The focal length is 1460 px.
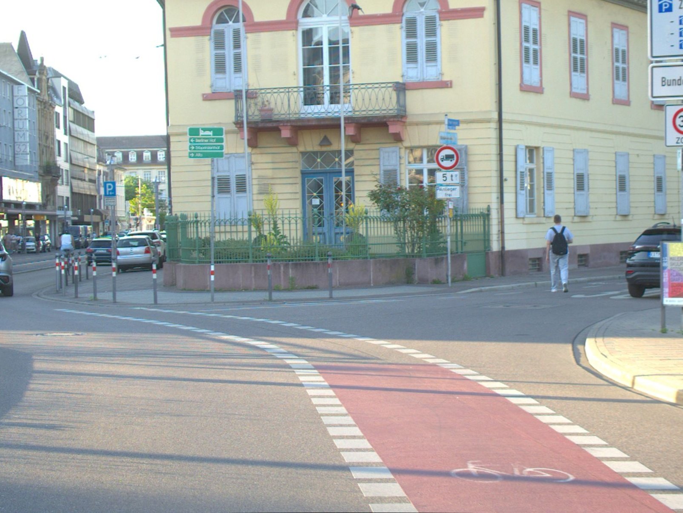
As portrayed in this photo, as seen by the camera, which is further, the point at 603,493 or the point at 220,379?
the point at 220,379

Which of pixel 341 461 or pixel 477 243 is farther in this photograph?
pixel 477 243

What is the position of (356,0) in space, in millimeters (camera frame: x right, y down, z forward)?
(408, -7102, 40933)

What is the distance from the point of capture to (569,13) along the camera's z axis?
143 feet

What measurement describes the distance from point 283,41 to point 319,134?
2.86 metres

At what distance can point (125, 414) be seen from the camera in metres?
12.9

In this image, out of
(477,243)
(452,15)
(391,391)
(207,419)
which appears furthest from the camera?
(452,15)

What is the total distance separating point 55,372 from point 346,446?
6.34 m

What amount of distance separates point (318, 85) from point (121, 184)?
17176 millimetres

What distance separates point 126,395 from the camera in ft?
47.2

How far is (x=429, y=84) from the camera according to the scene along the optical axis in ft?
133

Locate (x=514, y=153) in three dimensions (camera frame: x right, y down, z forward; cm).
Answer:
(477, -282, 4035)

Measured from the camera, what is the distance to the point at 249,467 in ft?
33.3

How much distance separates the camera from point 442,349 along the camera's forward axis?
2025 centimetres

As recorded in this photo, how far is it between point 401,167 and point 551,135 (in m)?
4.85

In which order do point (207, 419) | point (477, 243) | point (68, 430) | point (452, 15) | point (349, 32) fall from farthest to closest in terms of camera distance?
point (452, 15)
point (349, 32)
point (477, 243)
point (207, 419)
point (68, 430)

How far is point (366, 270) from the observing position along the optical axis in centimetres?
3501

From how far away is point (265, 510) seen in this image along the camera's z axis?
860cm

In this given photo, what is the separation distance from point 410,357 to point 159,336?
529 cm

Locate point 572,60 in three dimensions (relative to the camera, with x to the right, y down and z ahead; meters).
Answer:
(6.93, -5.83, 43.81)

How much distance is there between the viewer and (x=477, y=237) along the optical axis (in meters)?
38.8

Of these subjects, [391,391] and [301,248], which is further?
[301,248]

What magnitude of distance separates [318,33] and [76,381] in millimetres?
27017
